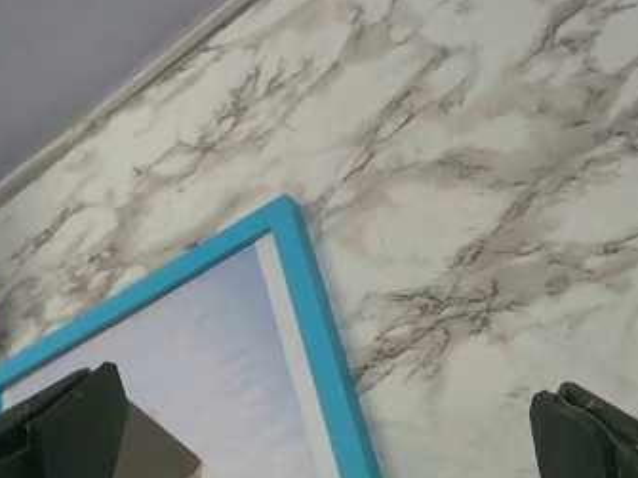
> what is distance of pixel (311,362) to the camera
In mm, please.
The camera is 502 millimetres from pixel (311,362).
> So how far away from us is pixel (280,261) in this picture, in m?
Around 0.557 metres.
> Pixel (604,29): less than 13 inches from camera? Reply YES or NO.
NO.
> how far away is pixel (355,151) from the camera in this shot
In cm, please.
I'd estimate 57.8 centimetres.
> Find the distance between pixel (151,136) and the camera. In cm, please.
I'd estimate 71.0 centimetres.
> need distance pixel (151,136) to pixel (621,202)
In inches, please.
The distance is about 17.0 inches.
